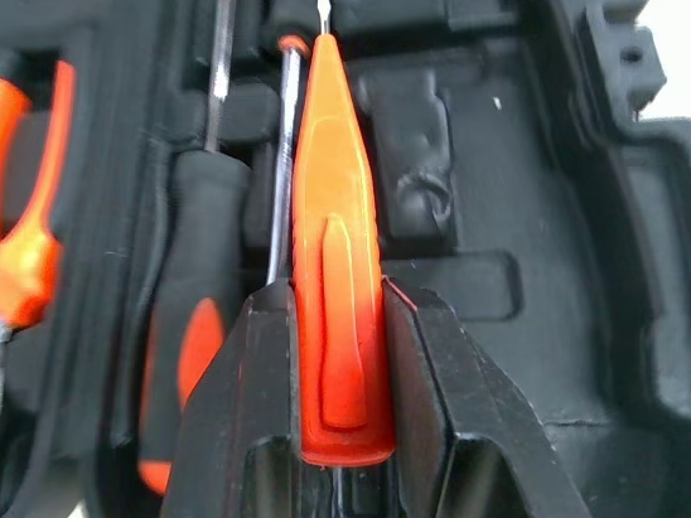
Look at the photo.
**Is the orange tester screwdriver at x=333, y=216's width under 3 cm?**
Yes.

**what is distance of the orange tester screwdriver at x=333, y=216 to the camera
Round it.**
Roughly 10 cm.

